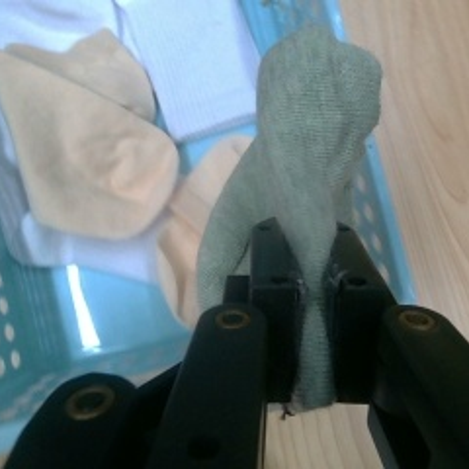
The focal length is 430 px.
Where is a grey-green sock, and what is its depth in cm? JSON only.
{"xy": [319, 75], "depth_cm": 9.3}
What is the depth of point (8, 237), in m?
0.245
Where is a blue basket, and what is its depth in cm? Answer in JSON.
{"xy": [18, 327], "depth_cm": 24.0}
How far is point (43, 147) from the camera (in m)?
0.229
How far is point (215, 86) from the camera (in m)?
0.264
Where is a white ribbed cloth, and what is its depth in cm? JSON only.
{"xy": [198, 55], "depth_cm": 26.5}
